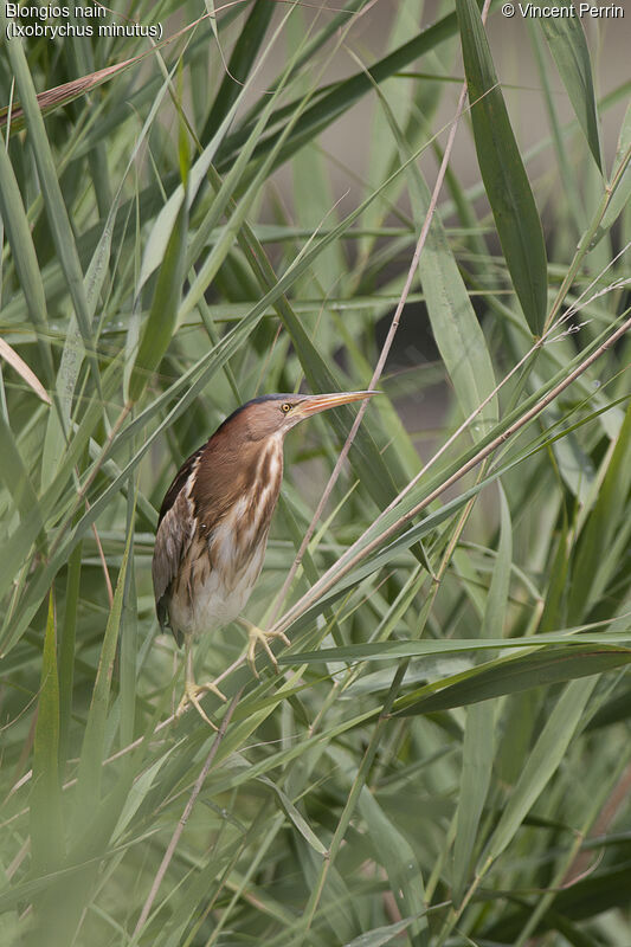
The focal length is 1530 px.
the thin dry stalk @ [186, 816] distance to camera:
82 cm
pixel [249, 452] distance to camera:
99 cm
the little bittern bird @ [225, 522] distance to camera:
100 cm
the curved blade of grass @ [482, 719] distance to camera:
93 cm
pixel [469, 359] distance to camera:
92 cm
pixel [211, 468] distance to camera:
100 cm
